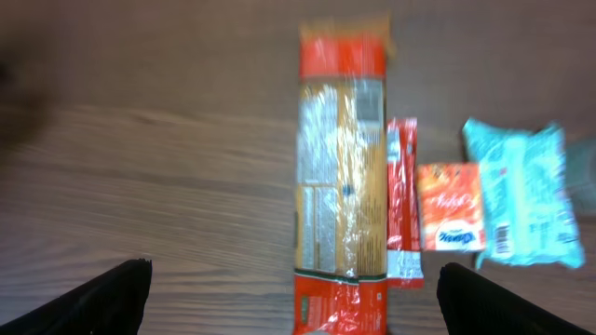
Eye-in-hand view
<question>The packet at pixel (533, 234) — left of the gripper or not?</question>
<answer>nope</answer>
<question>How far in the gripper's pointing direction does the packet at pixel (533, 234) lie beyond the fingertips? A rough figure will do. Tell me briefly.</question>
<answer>Around 136 millimetres to go.</answer>
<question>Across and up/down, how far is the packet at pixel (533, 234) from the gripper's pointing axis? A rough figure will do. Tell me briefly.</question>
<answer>Move 200 millimetres to the right and 86 millimetres down.</answer>
